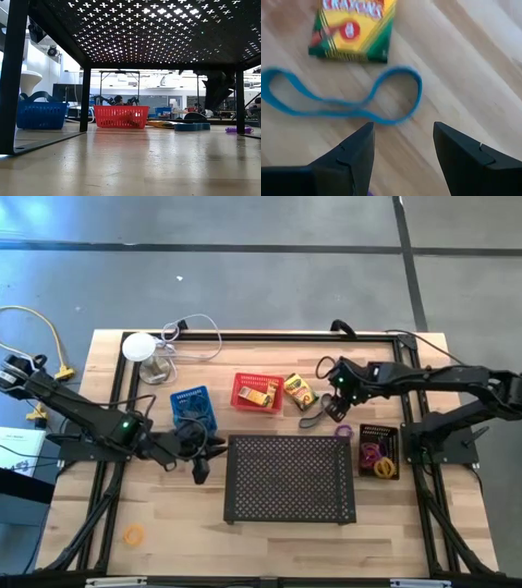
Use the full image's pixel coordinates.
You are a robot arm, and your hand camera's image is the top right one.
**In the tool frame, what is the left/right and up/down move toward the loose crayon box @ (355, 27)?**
Left 4.0 cm / up 5.9 cm

